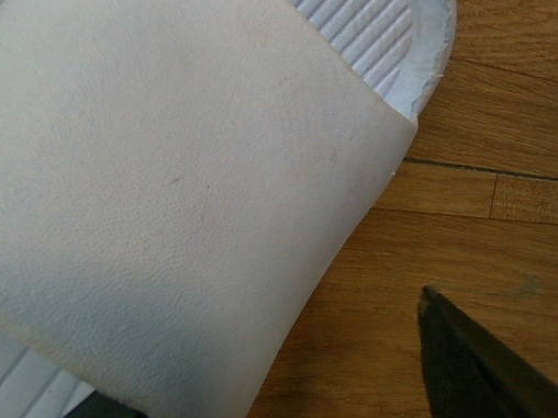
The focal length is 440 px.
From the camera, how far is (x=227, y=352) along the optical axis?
7.6 cm

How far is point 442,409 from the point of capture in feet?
0.278

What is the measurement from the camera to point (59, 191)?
0.067m

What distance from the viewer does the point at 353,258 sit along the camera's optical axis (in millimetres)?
152

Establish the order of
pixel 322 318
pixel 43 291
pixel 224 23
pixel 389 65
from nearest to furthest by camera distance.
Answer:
pixel 43 291 < pixel 224 23 < pixel 389 65 < pixel 322 318

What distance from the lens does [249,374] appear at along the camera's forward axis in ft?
0.265

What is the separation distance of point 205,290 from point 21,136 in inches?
1.49

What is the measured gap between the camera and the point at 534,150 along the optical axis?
167 millimetres

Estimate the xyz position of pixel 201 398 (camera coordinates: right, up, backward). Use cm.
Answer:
(-1.3, -3.2, -7.3)

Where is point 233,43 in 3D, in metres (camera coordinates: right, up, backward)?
(-0.009, 0.031, -0.082)

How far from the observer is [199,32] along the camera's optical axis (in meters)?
0.079

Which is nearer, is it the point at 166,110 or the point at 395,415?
the point at 166,110

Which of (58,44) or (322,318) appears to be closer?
(58,44)

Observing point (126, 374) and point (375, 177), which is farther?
point (375, 177)

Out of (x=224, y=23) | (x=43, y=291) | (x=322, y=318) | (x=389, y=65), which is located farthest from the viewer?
(x=322, y=318)

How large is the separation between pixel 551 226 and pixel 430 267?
0.057 meters

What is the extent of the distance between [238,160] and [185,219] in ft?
0.048

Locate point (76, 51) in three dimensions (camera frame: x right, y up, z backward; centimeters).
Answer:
(-3.4, 2.6, -7.2)

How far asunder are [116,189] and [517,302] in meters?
0.165

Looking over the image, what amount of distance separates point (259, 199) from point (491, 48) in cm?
12.3

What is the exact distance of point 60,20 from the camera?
7.4 cm

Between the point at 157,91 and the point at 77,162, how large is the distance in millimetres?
18

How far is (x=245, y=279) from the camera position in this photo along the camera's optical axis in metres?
0.078
